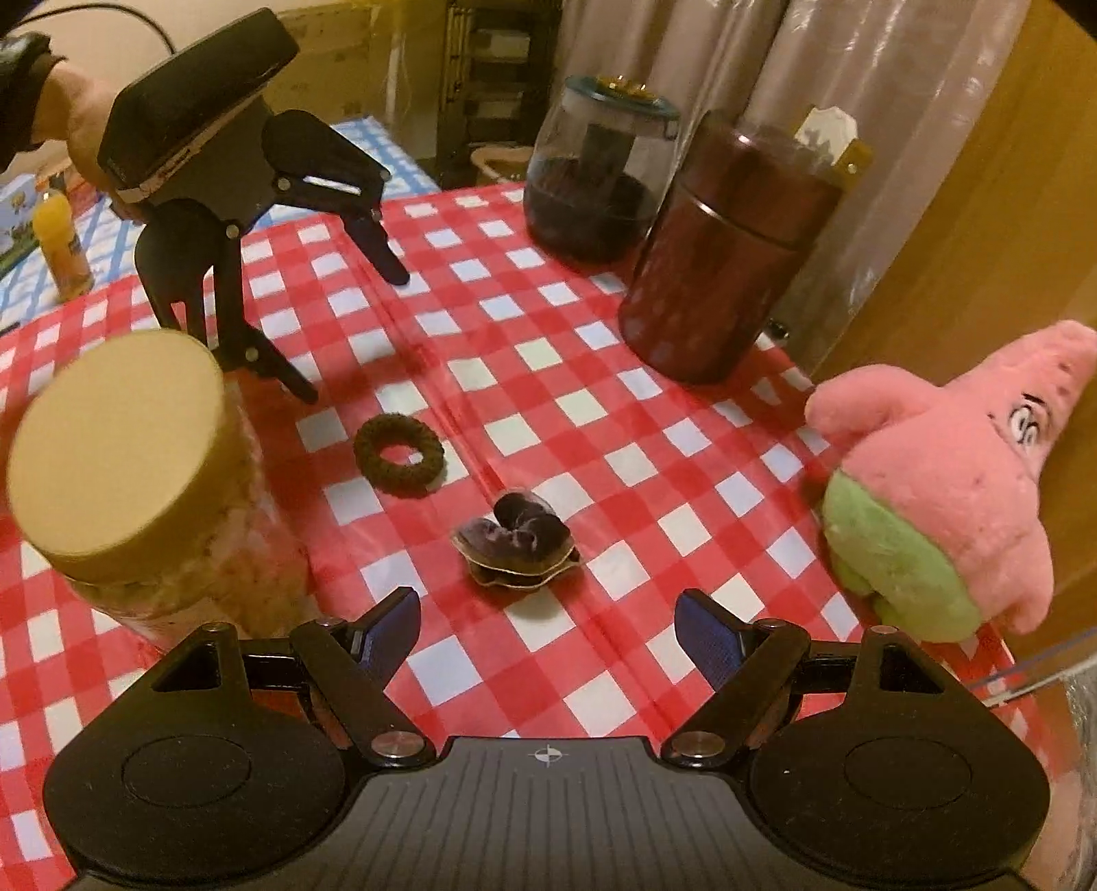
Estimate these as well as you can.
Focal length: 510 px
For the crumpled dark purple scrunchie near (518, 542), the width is 5 cm.
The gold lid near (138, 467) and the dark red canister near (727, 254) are 34 cm apart.
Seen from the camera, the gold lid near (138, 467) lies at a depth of 11 cm.
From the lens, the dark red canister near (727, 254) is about 30 cm away.
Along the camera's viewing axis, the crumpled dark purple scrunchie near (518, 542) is 24 cm out.
